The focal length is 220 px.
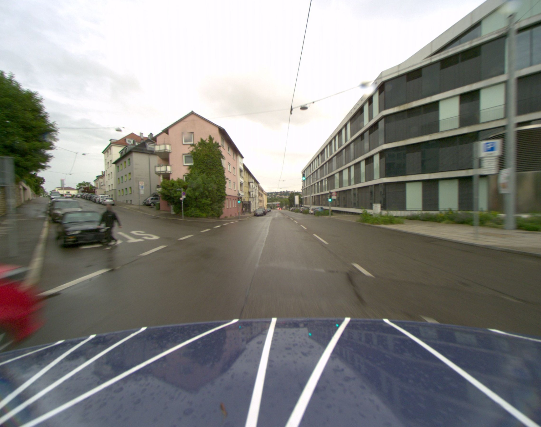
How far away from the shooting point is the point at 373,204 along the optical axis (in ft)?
87.4

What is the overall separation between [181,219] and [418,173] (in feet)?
81.2

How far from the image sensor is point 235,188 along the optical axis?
134ft

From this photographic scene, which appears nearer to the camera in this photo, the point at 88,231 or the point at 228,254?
the point at 228,254

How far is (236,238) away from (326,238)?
15.0ft

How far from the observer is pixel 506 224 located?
10299 mm

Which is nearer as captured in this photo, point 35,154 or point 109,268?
point 109,268

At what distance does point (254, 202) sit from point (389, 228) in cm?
5875

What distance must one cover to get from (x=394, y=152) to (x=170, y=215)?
26.4m

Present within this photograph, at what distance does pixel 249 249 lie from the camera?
8426mm

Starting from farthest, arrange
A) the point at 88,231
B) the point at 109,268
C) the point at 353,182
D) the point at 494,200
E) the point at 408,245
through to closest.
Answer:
the point at 353,182 → the point at 494,200 → the point at 88,231 → the point at 408,245 → the point at 109,268

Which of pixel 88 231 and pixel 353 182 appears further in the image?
pixel 353 182

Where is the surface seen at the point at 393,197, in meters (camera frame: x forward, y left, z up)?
(22.87, -13.07, 1.73)

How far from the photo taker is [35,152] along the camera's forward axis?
23.4m

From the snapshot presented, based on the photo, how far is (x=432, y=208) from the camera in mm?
20480

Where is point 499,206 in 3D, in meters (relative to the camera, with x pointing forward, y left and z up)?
(12.29, -13.24, 0.41)

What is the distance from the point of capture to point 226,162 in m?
32.6

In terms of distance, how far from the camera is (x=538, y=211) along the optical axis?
1124 centimetres

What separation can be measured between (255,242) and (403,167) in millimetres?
19656

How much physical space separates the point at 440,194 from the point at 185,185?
87.6 ft

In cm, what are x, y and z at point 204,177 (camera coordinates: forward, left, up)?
(2527, 766, 424)

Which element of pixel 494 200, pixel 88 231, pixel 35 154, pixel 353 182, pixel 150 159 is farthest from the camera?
pixel 150 159

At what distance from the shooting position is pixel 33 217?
788 inches
